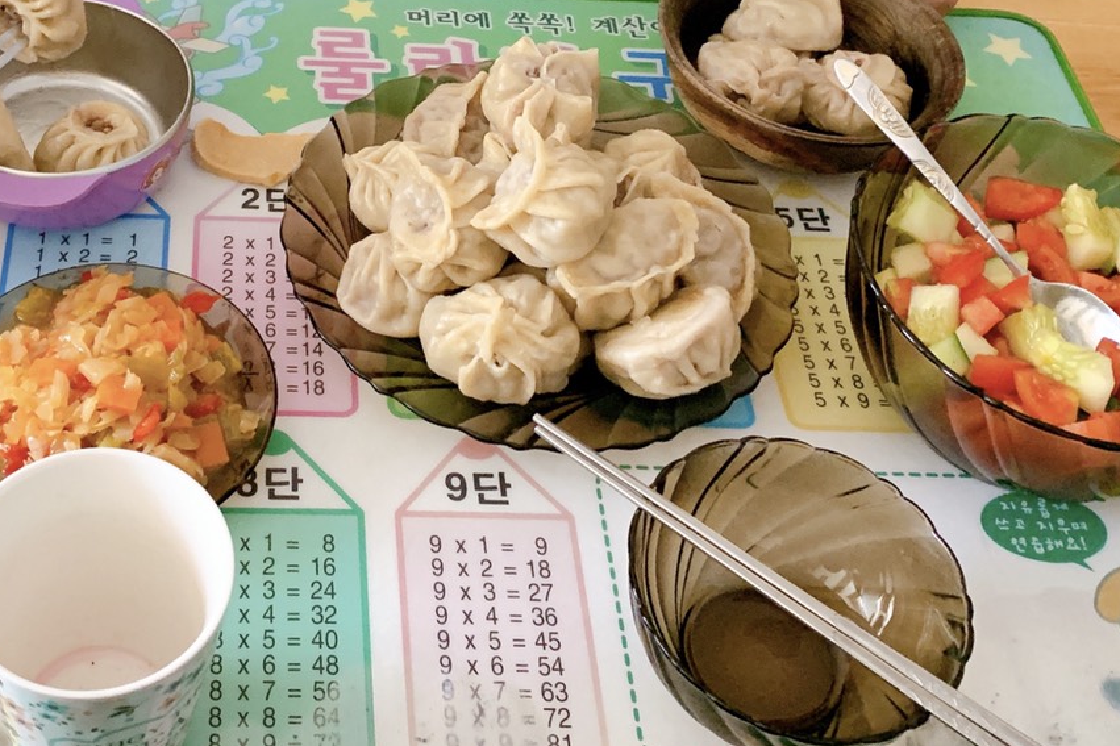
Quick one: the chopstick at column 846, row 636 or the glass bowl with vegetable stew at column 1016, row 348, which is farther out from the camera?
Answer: glass bowl with vegetable stew
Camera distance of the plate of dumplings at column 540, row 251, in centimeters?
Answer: 71.8
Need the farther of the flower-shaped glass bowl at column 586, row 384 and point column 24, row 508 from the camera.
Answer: flower-shaped glass bowl at column 586, row 384
